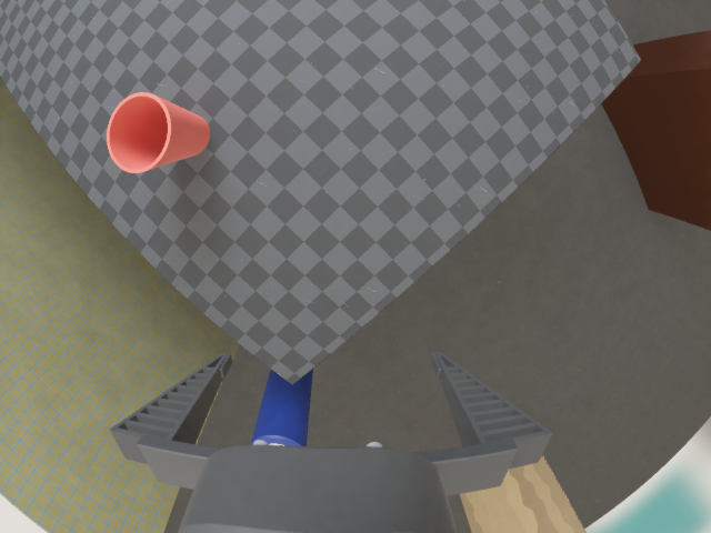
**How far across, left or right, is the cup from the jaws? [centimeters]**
18.7 cm left, approximately.

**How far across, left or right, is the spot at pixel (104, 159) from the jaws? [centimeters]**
29.3 cm left, approximately.

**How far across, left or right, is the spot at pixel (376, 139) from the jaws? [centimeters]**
4.0 cm right, approximately.

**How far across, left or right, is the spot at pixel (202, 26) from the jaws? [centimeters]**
15.2 cm left, approximately.

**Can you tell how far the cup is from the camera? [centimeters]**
Roughly 26.6 cm.

